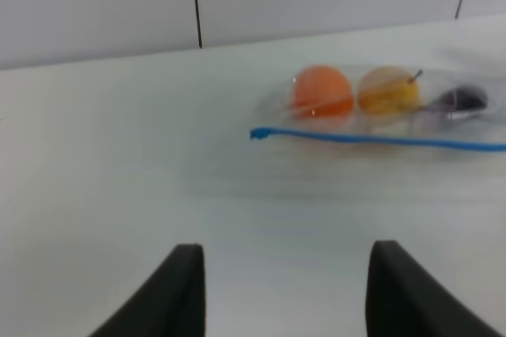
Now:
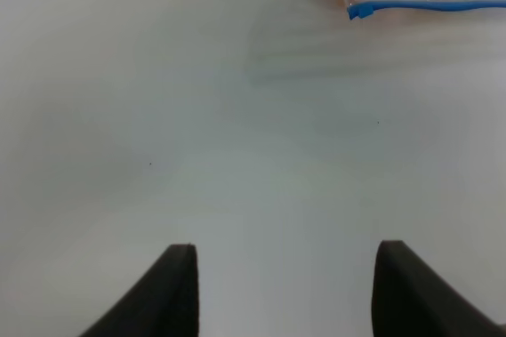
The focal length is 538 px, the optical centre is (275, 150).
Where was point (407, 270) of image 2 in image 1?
on the gripper
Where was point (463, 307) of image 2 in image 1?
on the gripper
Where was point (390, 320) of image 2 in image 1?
on the gripper
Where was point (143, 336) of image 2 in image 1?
on the gripper
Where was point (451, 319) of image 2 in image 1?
on the gripper
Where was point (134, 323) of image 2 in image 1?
on the gripper
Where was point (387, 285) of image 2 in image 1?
on the gripper
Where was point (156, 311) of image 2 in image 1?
on the gripper
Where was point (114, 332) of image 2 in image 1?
on the gripper
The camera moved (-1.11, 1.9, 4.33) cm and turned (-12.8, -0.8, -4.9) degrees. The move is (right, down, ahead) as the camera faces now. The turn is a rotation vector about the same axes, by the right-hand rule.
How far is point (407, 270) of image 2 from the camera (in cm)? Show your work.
Match in image 1: it moves with the camera, so can't triangulate
Estimated depth: about 10.5 cm
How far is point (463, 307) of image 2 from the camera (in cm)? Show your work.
Match in image 1: it moves with the camera, so can't triangulate
Estimated depth: about 9.0 cm
